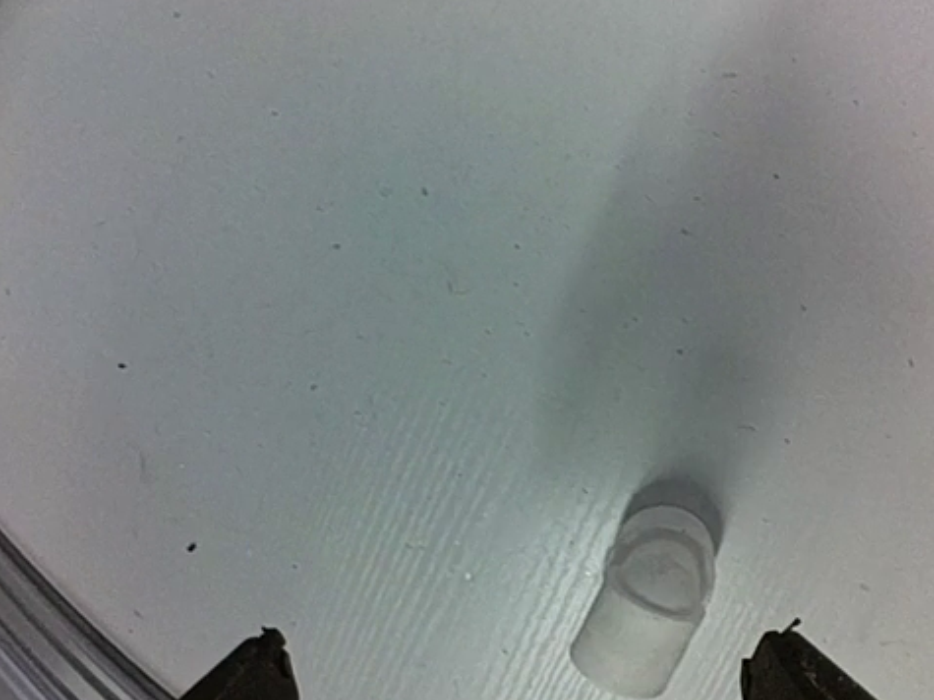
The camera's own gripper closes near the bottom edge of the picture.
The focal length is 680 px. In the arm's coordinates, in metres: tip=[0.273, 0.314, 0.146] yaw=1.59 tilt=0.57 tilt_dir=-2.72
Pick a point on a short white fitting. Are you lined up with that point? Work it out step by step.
Short white fitting: at (647, 622)
Where the gripper would land: (627, 502)
Gap right in the picture ≈ 0.012 m
Gap up in the picture ≈ -0.024 m
Picture right, in the arm's axes = (cos(yaw), sin(yaw)) = (cos(1.59), sin(1.59)) = (-0.019, 1.000)
Picture up, in the arm's axes = (-sin(yaw), cos(yaw)) = (-1.000, -0.019)
Move = gap right * picture right + gap up * picture up = 0.012 * (-0.019, 1.000) + (-0.024) * (-1.000, -0.019) = (0.024, 0.012) m
New position = tip + move = (0.273, 0.314) + (0.024, 0.012) = (0.297, 0.326) m
Distance to move = sqrt(0.024^2 + 0.012^2) = 0.027 m
Lined up (within 0.02 m)? 0.027 >= 0.02, so no
